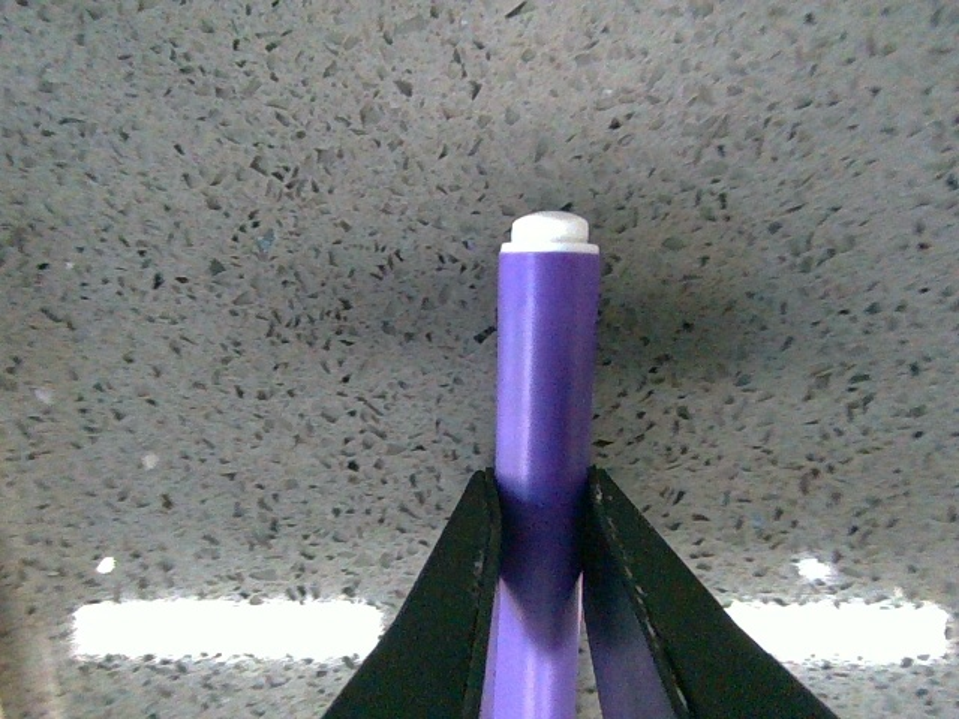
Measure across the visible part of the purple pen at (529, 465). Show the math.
True size: about 1.5 cm
Edge pixels: (494, 464), (587, 468)
Size in the image = sqrt((587 - 494)^2 + (468 - 464)^2) = 93 px
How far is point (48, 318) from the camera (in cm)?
10.7
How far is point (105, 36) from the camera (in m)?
0.100
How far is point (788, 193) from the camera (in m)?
0.098
